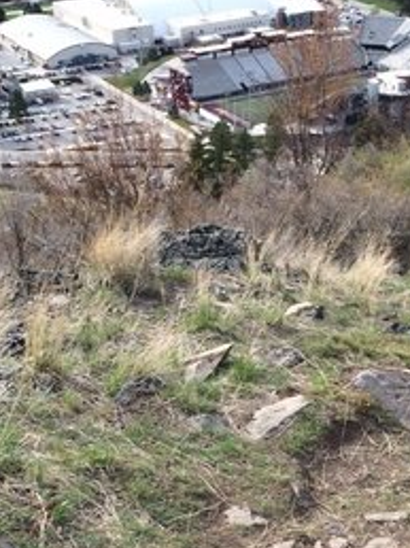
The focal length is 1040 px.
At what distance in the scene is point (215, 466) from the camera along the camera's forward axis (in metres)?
3.34

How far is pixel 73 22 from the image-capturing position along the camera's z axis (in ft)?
144

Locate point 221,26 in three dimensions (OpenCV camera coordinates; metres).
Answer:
(0.71, -9.61, 42.13)

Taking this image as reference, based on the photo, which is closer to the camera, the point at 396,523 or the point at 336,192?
the point at 396,523

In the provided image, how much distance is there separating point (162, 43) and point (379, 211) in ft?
119

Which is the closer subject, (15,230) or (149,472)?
(149,472)

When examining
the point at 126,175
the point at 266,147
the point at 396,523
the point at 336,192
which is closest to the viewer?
the point at 396,523

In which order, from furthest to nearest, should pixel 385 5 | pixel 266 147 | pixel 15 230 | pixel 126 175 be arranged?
pixel 385 5, pixel 266 147, pixel 126 175, pixel 15 230

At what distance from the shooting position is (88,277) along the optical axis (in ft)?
16.1

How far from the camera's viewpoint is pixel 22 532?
2.84m

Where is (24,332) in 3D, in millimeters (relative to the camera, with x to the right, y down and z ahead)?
(-707, 233, 4130)

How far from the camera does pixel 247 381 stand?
390cm

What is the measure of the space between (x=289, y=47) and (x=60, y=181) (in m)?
10.5

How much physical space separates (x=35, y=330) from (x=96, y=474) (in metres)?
0.92

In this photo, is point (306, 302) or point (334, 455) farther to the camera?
point (306, 302)

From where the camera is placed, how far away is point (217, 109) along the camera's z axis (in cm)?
3109

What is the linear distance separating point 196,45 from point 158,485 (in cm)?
3845

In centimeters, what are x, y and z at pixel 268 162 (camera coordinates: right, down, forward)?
(81, -139, 1329)

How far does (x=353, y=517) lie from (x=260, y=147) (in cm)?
1251

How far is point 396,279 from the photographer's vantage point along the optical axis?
5588mm

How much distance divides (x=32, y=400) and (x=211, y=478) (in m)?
0.69

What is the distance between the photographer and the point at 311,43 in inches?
703

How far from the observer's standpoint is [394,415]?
3.78 m
